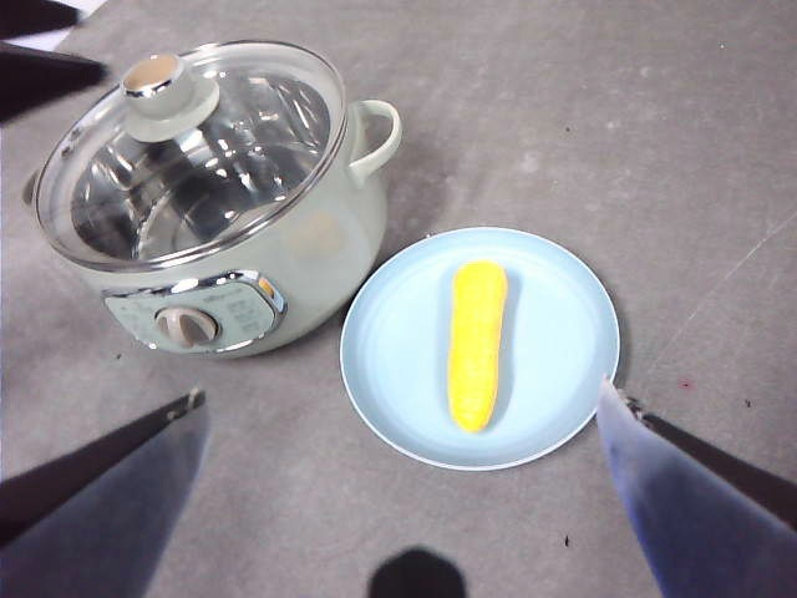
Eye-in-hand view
Where would the corn be in the camera's coordinate system (x right, y down, z forward)? Give x, y, z in cm.

[4.7, 3.2, 38.5]

